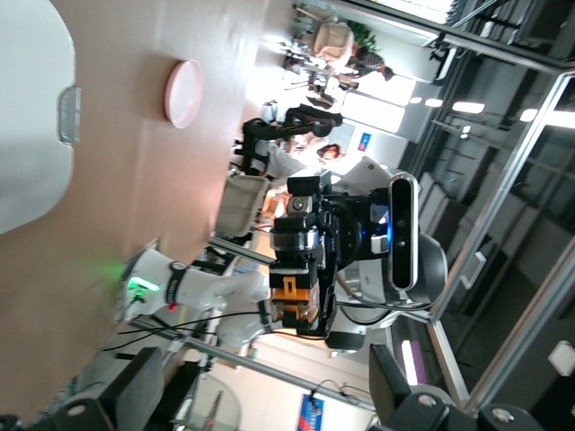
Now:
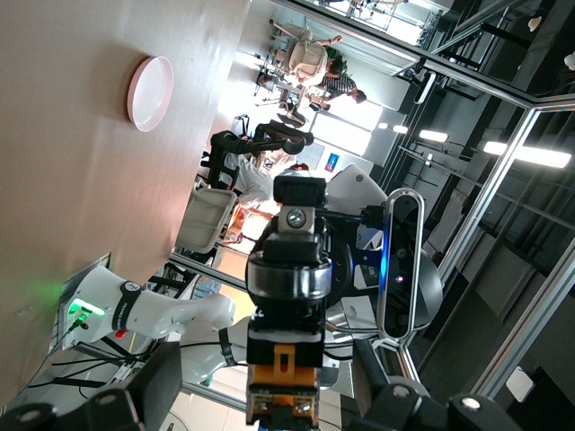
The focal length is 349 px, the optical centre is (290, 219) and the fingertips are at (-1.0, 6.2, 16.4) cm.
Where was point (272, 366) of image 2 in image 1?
[283, 289]
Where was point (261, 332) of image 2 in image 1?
[275, 269]
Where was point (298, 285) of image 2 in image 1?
[297, 242]
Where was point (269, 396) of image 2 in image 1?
[283, 306]
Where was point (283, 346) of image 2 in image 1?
[288, 277]
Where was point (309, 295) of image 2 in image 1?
[304, 248]
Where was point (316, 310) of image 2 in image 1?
[309, 257]
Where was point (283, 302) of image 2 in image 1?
[287, 252]
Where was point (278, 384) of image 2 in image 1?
[288, 299]
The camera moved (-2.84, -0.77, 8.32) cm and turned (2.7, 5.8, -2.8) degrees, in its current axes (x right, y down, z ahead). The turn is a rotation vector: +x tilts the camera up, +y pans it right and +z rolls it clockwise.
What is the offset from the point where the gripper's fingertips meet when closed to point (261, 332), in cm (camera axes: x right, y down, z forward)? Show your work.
Same point in image 1: (275, 269)
Lens distortion: small
With the camera's turn undone = (275, 269) rotated by (-2.7, -5.8, 2.8) degrees = (236, 285)
Shift in y = 285 - 332 = -47 px
Pixels from centre = 285 - 219 = 66 px
Depth = (focal length × move down - pixels from centre × move ahead) / shift = (349 × (-0.77) - 66 × 8.32) / (-47) = (-268.73 - 549.12) / (-47) = -817.85 / (-47) = 17.4 cm
Right of the camera = (x - centre x) × depth / focal length = (261 - 290) × 17.4 / 349 = -1.4 cm
Down from the camera = (y - centre y) × depth / focal length = (332 - 219) × 17.4 / 349 = 5.6 cm
Offset = (right, down, depth) - fingertips = (-1.4, 5.6, 17.4) - (-1.0, 6.2, 16.4) = (-0.4, -0.6, 1.0) cm
Is that point where the fingertips would close? maybe
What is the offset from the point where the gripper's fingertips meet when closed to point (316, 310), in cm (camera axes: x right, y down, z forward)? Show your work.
Same point in image 1: (309, 257)
Lens distortion: small
With the camera's turn undone = (309, 257) rotated by (-2.7, -5.8, 2.8) degrees = (271, 274)
Shift in x = 271 - 316 = -45 px
Pixels from centre = 271 - 290 = -19 px
Depth = (focal length × move right - pixels from centre × move ahead) / shift = (349 × (-2.84) - (-19) × 8.32) / (-45) = (-991.16 - (-158.08)) / (-45) = -833.08 / (-45) = 18.5 cm
Right of the camera = (x - centre x) × depth / focal length = (316 - 290) × 18.5 / 349 = 1.4 cm
Down from the camera = (y - centre y) × depth / focal length = (310 - 219) × 18.5 / 349 = 4.8 cm
Offset = (right, down, depth) - fingertips = (1.4, 4.8, 18.5) - (-1.0, 6.2, 16.4) = (2.4, -1.4, 2.1) cm
Is that point where the fingertips would close? no
